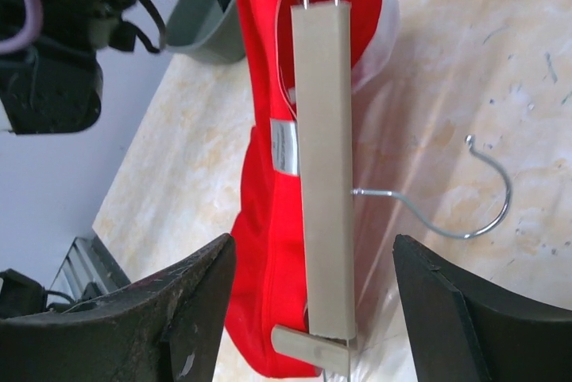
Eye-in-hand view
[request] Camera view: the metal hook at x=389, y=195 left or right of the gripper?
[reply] right
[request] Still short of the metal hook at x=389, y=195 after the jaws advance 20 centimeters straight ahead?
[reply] no
